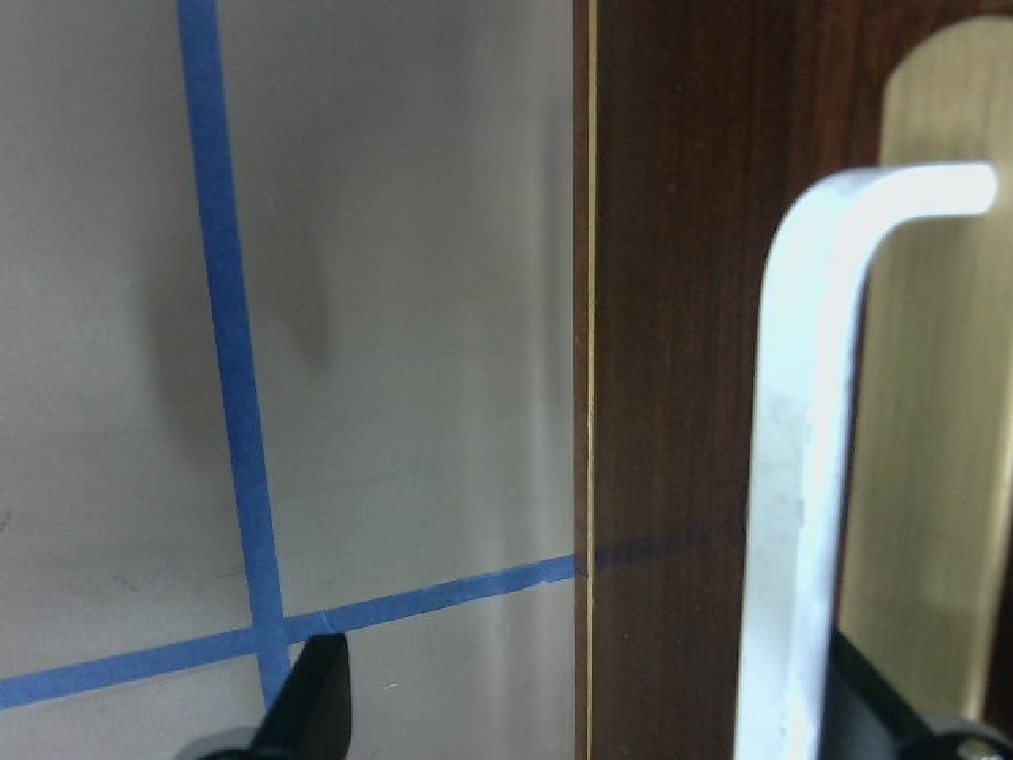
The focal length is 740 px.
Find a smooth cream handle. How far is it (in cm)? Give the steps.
Pixel: (800, 477)
Endpoints: (737, 685), (900, 168)
Size in the image = sqrt((900 - 737)^2 + (685 - 168)^2) = 542 px
Physical size: about 8.6 cm
Distance = focal length * physical size / size in the image = 740 * 8.6 / 542 = 11.7 cm
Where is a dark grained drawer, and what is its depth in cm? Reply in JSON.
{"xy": [681, 317], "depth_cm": 19.4}
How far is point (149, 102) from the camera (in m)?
0.199
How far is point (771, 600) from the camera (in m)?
0.116
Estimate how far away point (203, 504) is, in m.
0.231
